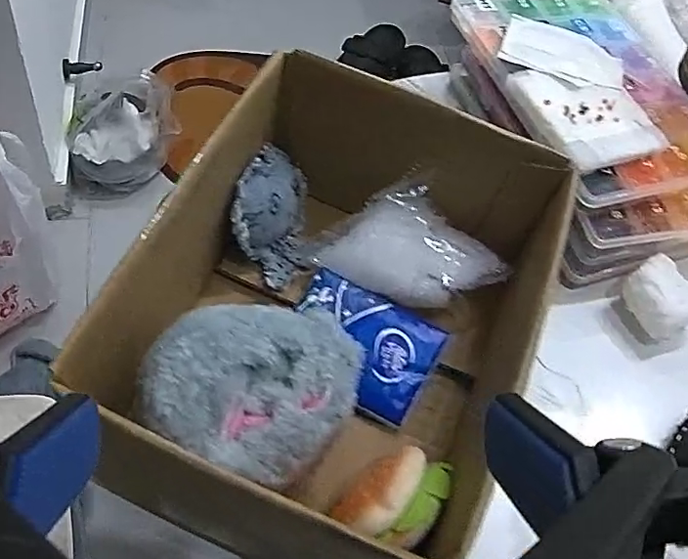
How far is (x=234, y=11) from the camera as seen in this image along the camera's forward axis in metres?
1.62

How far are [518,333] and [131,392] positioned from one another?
0.550 ft

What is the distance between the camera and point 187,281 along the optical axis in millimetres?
337

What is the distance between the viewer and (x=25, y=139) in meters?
1.07

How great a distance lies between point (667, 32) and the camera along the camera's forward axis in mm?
1016

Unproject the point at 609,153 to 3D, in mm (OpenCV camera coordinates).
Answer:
(148, -68, 381)

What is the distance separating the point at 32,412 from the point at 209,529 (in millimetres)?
845

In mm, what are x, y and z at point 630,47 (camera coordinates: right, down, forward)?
(202, -158, 460)

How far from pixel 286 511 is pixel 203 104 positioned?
4.308ft

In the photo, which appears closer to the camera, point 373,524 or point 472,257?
point 373,524

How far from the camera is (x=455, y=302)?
0.38 meters

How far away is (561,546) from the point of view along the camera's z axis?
0.246ft

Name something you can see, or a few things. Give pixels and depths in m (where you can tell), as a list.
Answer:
- small grey round plush [268,209]: 0.355 m
- open cardboard box [507,254]
- clear crinkled bag [406,254]
- grey fluffy plush [250,386]: 0.269 m
- burger plush [391,488]: 0.268 m
- blue tissue pack [385,347]: 0.339 m

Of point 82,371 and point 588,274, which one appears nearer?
point 82,371

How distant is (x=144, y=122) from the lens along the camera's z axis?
4.029 ft

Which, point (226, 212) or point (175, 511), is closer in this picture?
point (175, 511)

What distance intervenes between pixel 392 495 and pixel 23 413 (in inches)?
35.63

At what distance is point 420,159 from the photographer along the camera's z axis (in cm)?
36.1
